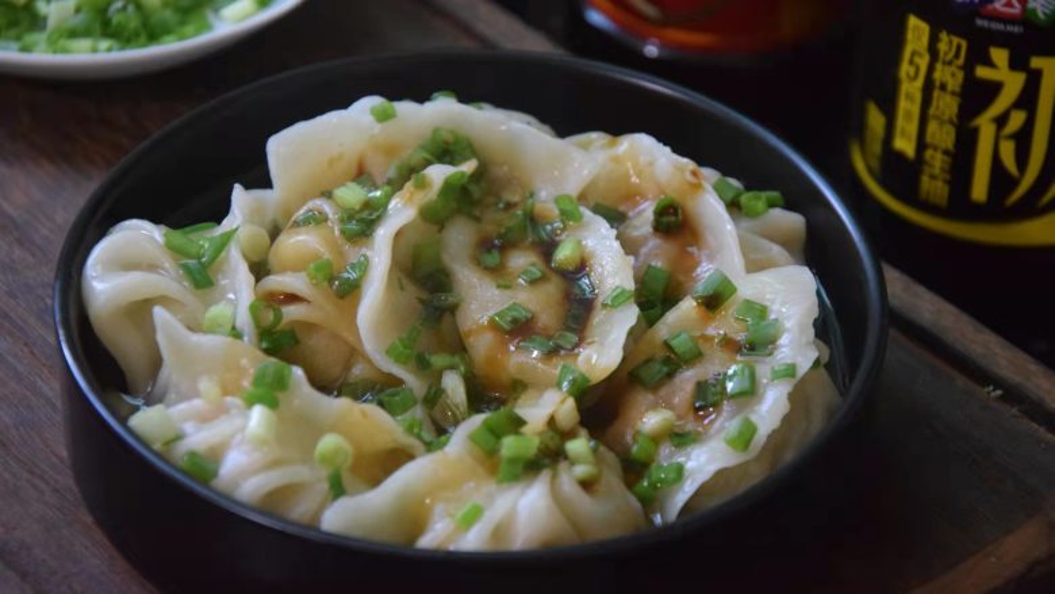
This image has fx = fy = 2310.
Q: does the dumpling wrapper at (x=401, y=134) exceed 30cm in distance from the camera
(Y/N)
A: Y
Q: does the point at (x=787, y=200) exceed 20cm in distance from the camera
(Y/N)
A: Y
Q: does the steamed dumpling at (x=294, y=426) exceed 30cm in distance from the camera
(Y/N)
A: Y
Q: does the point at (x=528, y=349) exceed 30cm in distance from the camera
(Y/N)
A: Y
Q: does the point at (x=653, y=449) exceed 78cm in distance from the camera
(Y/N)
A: N
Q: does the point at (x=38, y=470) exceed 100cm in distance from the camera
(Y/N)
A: N
